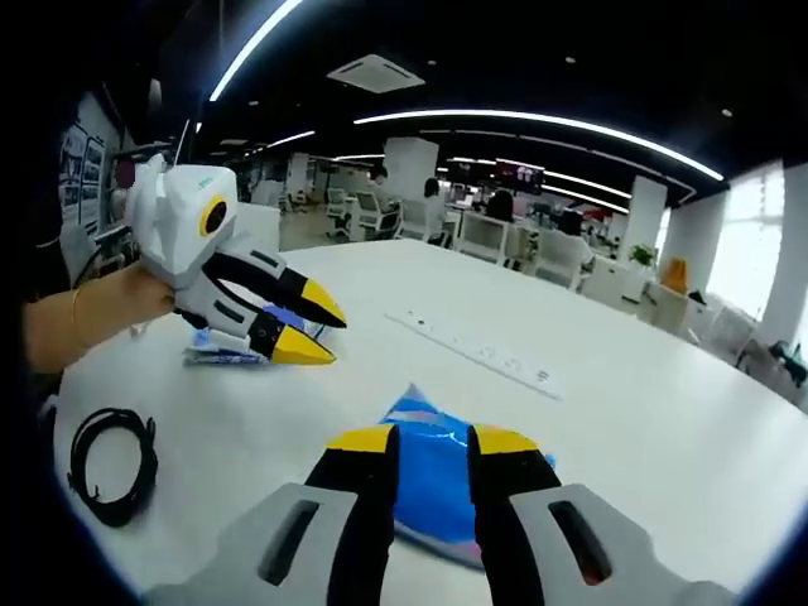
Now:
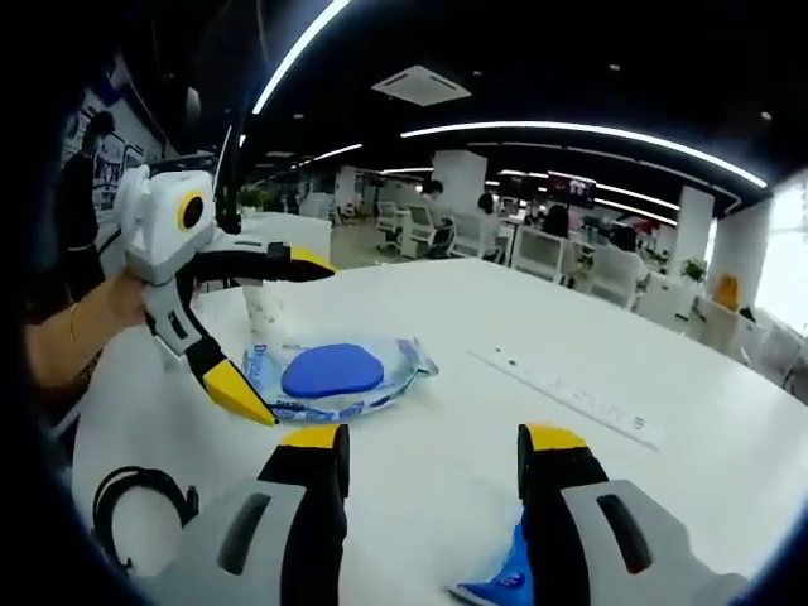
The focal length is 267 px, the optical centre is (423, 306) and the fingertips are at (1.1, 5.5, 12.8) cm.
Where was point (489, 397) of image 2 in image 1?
[393, 348]
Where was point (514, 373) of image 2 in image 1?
[419, 329]
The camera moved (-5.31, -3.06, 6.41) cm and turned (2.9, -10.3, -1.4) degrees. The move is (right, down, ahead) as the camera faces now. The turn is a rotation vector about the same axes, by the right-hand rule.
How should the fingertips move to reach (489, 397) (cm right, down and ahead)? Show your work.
Same point in image 1: (393, 348)
Lens distortion: too large to triangulate
Depth ≈ 28.5 cm
Right of the camera ≈ 7.5 cm
Down from the camera ≈ 10.3 cm
Offset = (right, down, depth) - fingertips = (7.5, 10.3, 28.5) - (1.1, 5.5, 12.8) = (6.4, 4.8, 15.7) cm
Is that point where the fingertips would close? no
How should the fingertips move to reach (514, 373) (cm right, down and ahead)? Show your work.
Same point in image 1: (419, 329)
Lens distortion: too large to triangulate
Depth ≈ 33.5 cm
Right of the camera ≈ 12.2 cm
Down from the camera ≈ 9.0 cm
Offset = (right, down, depth) - fingertips = (12.2, 9.0, 33.5) - (1.1, 5.5, 12.8) = (11.1, 3.5, 20.7) cm
Is that point where the fingertips would close? no
